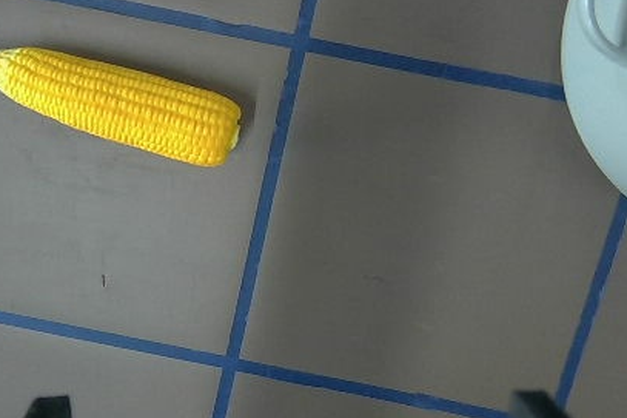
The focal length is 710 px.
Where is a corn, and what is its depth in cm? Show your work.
Position in the image: (144, 111)
Edge pixels: (91, 133), (110, 65)
Size in pixels = √((110 − 91)² + (133 − 65)²) = 71 px
Actual size ≈ 4.5 cm
Distance from the camera = focal length × actual size / size in pixels = 710 × 4.5 / 71 = 45.0 cm
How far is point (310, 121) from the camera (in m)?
0.49
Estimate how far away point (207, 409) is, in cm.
53.3
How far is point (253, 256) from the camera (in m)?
0.51
